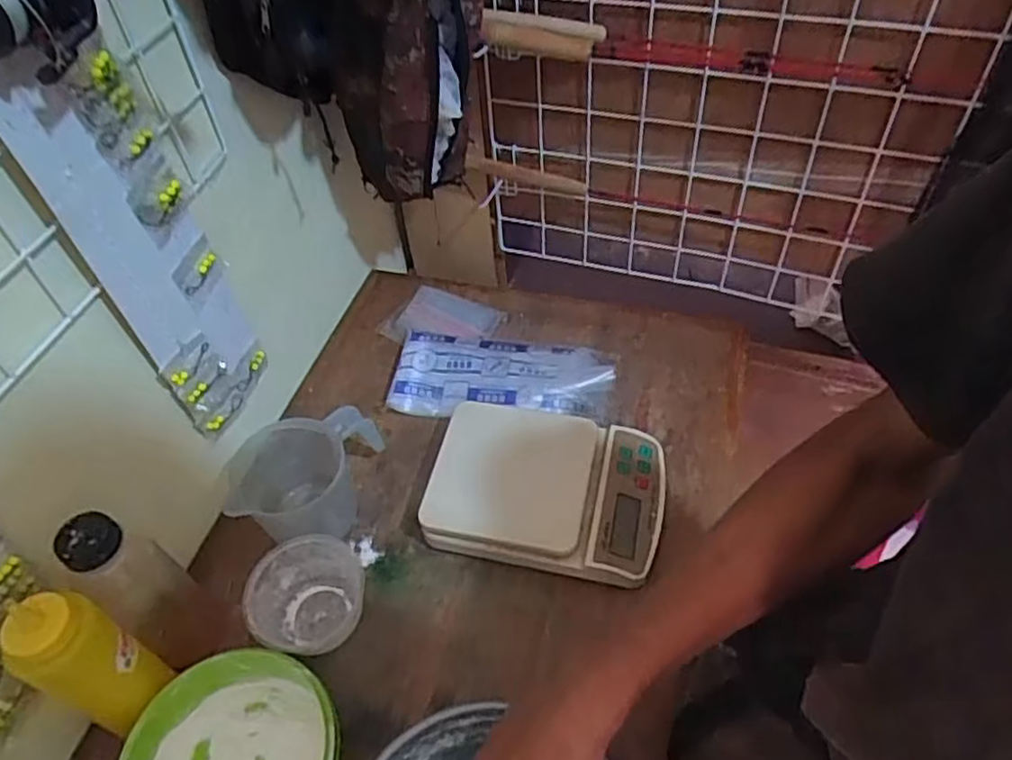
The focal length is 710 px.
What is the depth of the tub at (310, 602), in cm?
62.4
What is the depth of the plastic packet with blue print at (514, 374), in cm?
78.2
